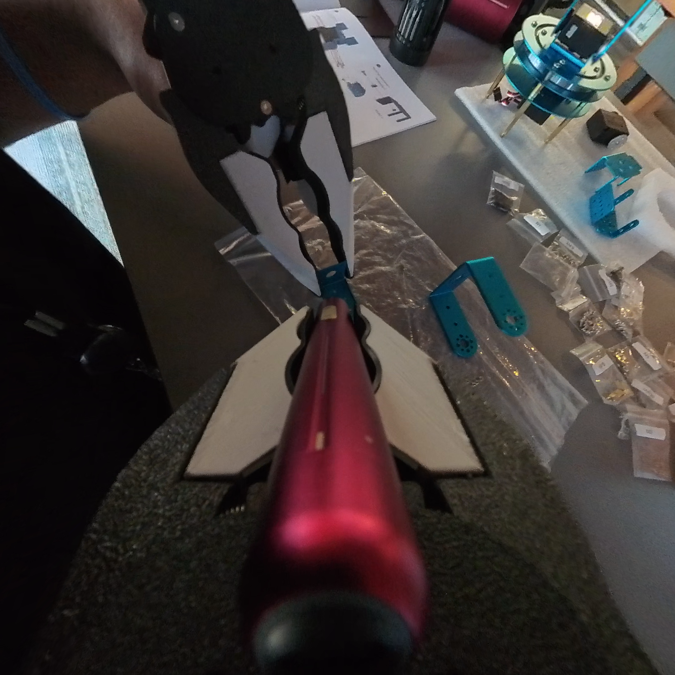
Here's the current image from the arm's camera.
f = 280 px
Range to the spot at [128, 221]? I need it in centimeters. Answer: It's roughly 23 centimeters from the lens.
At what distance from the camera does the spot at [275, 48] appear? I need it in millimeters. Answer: Approximately 140 millimeters.
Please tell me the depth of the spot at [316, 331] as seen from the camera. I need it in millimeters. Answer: About 107 millimeters from the camera.
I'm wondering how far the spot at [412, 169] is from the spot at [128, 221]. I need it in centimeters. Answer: Estimated: 28 centimeters.
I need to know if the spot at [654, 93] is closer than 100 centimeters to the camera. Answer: No.
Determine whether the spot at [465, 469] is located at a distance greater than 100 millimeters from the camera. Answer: No.
